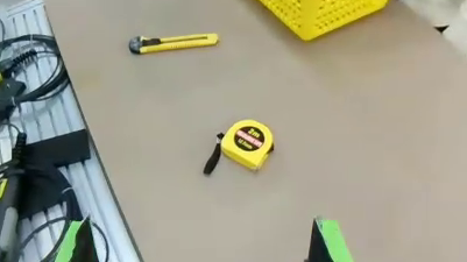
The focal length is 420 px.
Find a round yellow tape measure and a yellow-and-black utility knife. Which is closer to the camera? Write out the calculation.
Round yellow tape measure: pixel (247, 142), depth: about 52.6 cm
Yellow-and-black utility knife: pixel (172, 43), depth: about 67.3 cm
Comparison: 52.6 < 67.3
Closer to the camera: round yellow tape measure
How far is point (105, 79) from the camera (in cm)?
64.8
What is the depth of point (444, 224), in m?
0.443
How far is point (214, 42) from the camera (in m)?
0.671
